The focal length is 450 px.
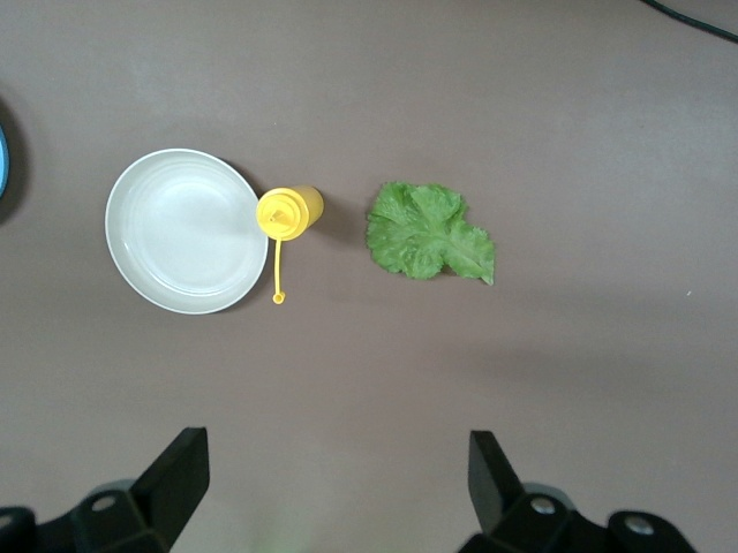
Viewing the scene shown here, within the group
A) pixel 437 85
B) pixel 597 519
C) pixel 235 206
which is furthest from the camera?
pixel 597 519

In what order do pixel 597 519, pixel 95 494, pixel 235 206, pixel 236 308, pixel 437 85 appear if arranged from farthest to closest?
pixel 597 519 > pixel 236 308 > pixel 235 206 > pixel 437 85 > pixel 95 494

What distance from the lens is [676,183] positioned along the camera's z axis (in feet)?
1.662

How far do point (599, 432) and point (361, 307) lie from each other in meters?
0.355

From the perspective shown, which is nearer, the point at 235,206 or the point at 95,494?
the point at 95,494

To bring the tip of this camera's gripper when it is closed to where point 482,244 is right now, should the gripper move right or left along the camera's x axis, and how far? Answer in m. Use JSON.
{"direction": "right", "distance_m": 0.141}

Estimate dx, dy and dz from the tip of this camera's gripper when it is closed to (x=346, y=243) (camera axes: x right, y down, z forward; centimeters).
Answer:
(-2.0, -10.2, 38.2)

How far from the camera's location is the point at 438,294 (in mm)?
554

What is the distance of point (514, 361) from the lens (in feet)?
1.861

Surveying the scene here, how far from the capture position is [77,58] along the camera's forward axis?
512 millimetres

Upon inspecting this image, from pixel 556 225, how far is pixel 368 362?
0.939ft

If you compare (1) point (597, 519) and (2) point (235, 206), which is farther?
(1) point (597, 519)

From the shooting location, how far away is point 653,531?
0.303ft

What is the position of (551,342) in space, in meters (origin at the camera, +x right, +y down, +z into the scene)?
(0.226, 0.081, 0.559)

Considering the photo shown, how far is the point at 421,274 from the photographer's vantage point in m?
0.529

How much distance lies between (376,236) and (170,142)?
0.888 feet

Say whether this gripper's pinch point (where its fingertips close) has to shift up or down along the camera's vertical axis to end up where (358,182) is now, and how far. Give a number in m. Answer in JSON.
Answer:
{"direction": "up", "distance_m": 0.173}

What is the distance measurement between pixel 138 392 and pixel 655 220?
0.695 meters

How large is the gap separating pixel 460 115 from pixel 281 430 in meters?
0.464

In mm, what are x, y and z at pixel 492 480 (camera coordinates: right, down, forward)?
(32, 54, 118)

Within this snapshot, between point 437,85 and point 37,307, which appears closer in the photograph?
point 437,85

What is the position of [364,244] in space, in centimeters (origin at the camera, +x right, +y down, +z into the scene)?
(-0.9, -4.1, 54.5)

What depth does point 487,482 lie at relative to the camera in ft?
0.406

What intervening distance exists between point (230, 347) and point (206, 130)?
10.71 inches

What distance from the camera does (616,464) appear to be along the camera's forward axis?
23.35 inches

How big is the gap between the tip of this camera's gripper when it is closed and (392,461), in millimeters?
489

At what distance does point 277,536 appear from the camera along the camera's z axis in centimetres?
65.2
